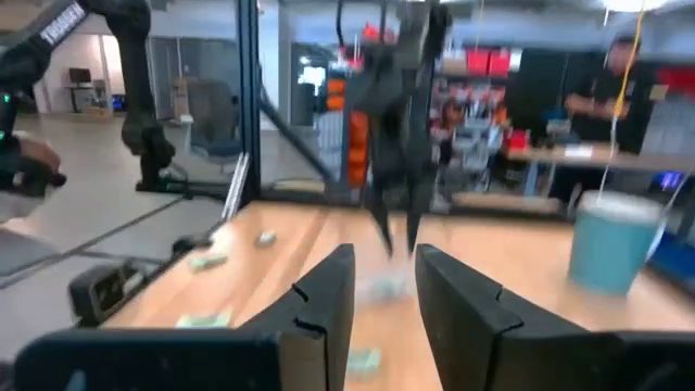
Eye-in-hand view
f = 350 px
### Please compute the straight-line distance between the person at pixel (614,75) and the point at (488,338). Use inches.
about 116.3 inches

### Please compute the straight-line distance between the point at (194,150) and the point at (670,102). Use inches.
about 137.0 inches

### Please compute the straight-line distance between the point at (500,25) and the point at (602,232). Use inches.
about 114.2 inches

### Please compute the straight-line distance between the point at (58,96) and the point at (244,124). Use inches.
about 147.5 inches

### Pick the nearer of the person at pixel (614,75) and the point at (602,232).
the point at (602,232)

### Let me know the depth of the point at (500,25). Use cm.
about 283.0 centimeters

